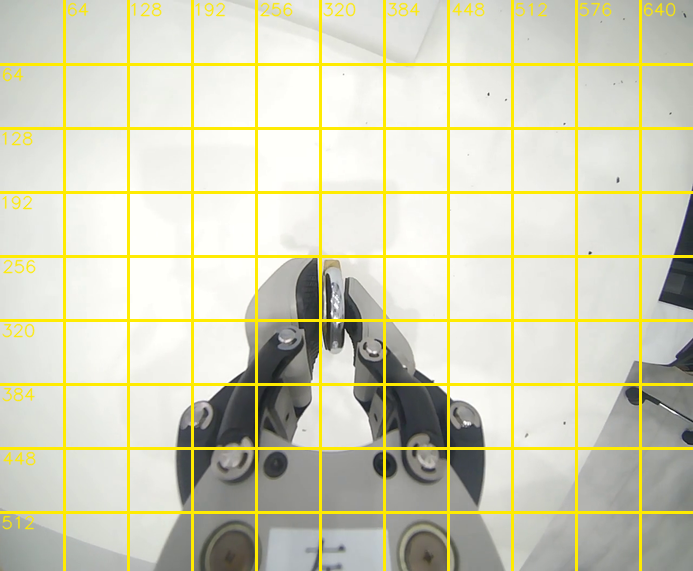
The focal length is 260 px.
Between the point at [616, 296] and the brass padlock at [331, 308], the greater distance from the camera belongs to the point at [616, 296].
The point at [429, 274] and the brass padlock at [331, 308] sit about 10 cm from each other.
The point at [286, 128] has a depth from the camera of 15 cm.
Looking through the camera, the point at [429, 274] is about 17 cm away.
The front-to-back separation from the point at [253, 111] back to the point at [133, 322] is 3 cm.
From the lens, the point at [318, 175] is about 15 cm away.
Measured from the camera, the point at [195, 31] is 13 cm away.
